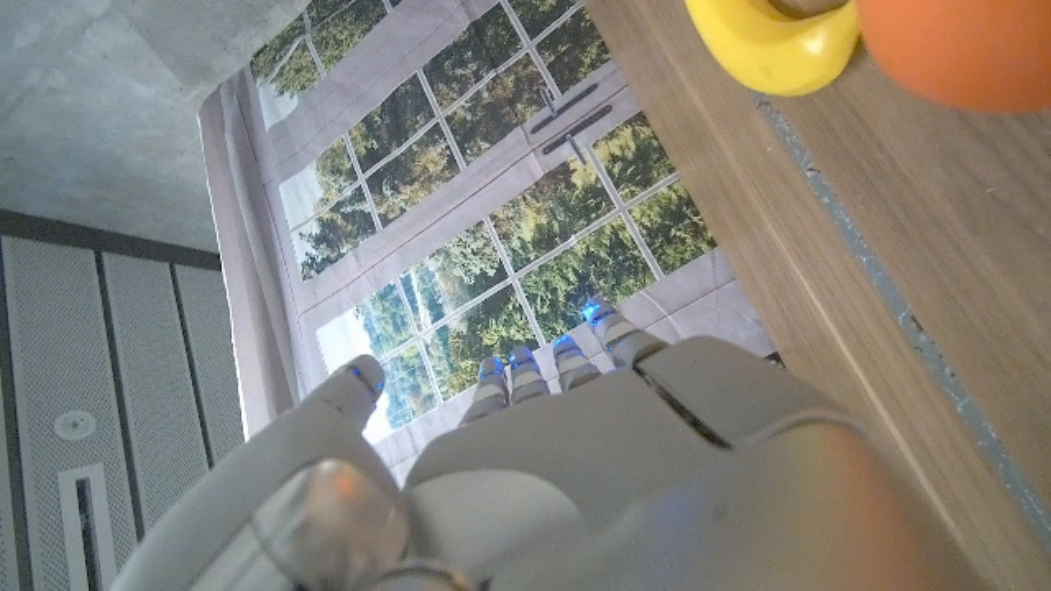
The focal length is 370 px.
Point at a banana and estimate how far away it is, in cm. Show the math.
Pixel: (772, 40)
Endpoints: (708, 48), (856, 48)
Size in the image = 856 − 708 = 148 px
Real size ≈ 8.2 cm
Distance = focal length × real size / size in the image = 370 × 8.2 / 148 = 20.5 cm
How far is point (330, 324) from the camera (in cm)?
70.7
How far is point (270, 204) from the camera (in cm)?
81.3
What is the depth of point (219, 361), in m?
1.278
